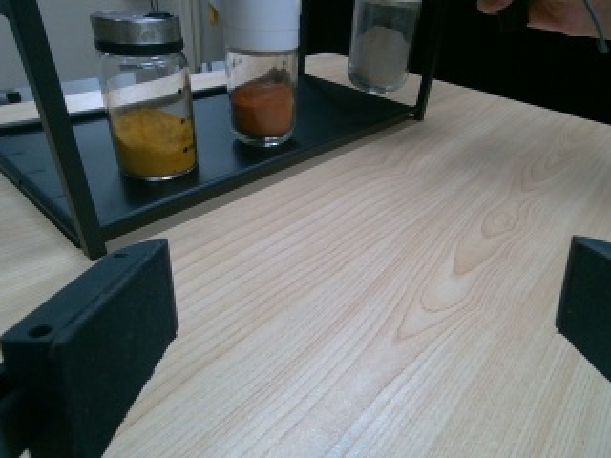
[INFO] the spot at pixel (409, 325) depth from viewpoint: 0.22 m.
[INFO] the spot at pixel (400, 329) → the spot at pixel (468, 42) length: 0.82 m.
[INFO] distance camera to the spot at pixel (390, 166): 0.39 m.
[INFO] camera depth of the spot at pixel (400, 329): 0.22 m.
